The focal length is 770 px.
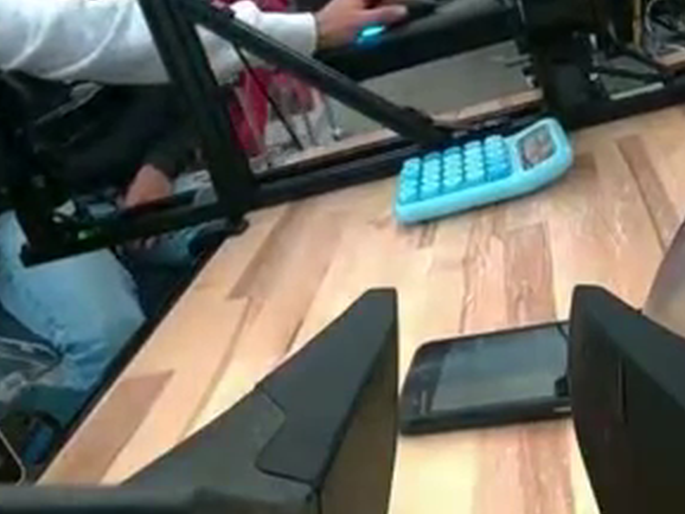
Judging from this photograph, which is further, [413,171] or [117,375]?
[413,171]

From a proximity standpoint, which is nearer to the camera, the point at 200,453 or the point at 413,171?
the point at 200,453

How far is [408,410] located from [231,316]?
21.8 centimetres

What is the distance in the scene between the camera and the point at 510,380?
0.39 meters

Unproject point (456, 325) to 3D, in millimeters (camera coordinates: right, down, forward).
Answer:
(69, 40, 460)

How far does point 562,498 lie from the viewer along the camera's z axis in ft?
1.04

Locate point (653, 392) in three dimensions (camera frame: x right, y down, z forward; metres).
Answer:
(0.031, 0.013, 0.074)

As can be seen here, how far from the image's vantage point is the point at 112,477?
0.45 m

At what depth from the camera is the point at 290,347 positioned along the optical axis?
50.9 centimetres

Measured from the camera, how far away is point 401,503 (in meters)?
0.35

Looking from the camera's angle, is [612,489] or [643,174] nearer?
[612,489]

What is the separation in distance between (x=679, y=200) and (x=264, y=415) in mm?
483

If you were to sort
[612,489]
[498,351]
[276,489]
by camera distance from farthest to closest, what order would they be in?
[498,351], [612,489], [276,489]

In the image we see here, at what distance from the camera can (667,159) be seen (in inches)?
21.58

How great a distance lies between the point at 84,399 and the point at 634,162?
0.43 m

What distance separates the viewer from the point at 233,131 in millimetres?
797

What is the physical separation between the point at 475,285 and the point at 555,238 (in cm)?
6.7

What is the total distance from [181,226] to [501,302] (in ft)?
1.45

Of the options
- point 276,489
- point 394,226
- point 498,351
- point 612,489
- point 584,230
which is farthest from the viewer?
point 394,226

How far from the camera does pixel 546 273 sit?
47.3 centimetres

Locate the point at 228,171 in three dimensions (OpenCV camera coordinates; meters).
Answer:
(-0.113, -0.088, 0.790)

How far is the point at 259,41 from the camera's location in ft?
2.40

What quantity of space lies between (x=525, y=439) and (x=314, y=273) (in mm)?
271
